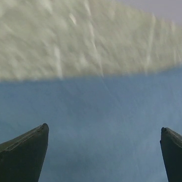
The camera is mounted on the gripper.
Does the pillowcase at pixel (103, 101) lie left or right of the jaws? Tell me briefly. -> Left, no doubt.
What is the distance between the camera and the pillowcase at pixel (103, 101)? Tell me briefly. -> It's roughly 48.0 cm from the lens.
